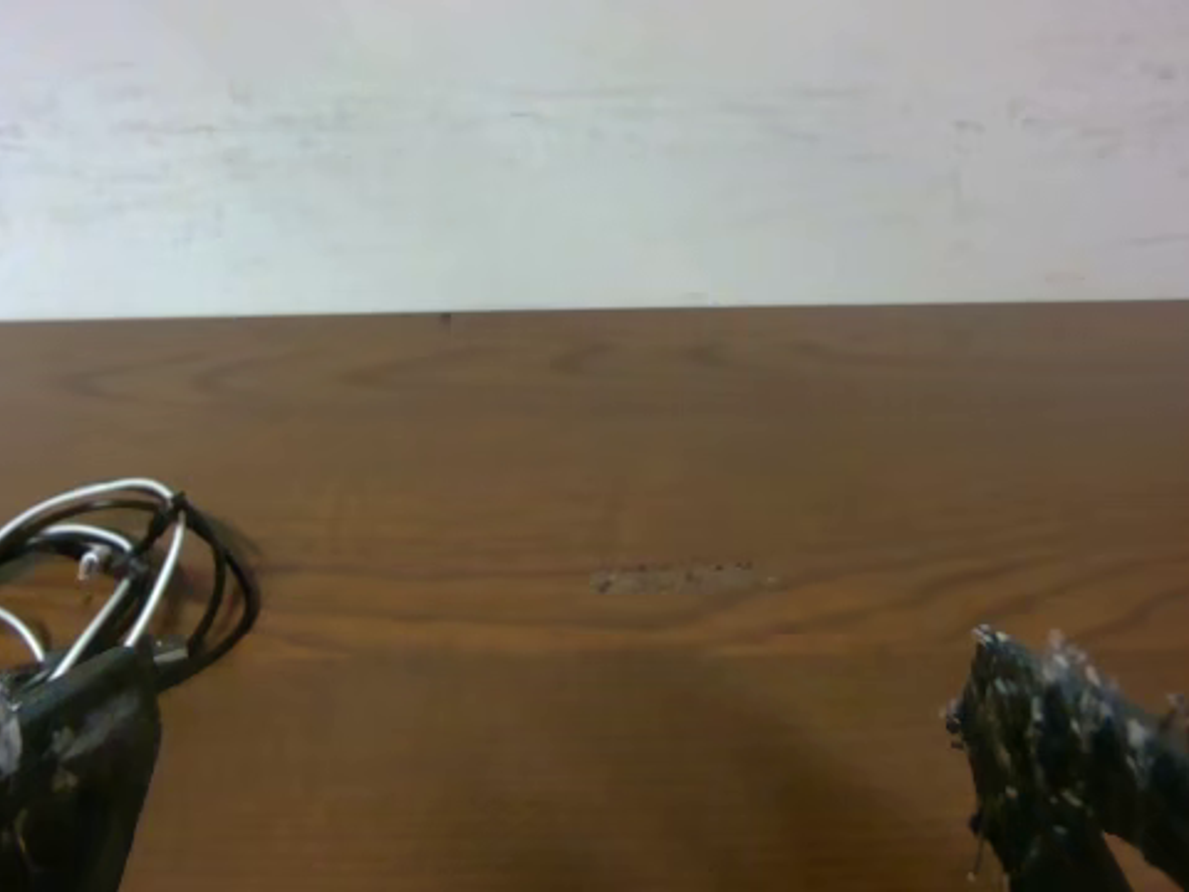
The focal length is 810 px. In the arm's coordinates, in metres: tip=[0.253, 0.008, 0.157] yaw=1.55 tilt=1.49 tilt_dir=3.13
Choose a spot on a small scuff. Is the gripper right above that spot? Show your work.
Small scuff: pixel (679, 578)
Spot straight below the gripper: below the image
Error right in the image ≈ 0.051 m
Error up in the image ≈ 0.220 m
Image right, in the arm's axes = (cos(yaw), sin(yaw)) = (cos(1.55), sin(1.55)) = (0.021, 1.000)
Image up, in the arm's axes = (-sin(yaw), cos(yaw)) = (-1.000, 0.021)
Move = error right × image right + error up × image up = 0.051 × (0.021, 1.000) + 0.220 × (-1.000, 0.021) = (-0.219, 0.056) m
New position = tip + move = (0.253, 0.008) + (-0.219, 0.056) = (0.034, 0.064) m
Length of the move = √((-0.219)² + 0.056²) = 0.226 m
Lined up (within 0.02 m)? 0.226 ≥ 0.02, so no
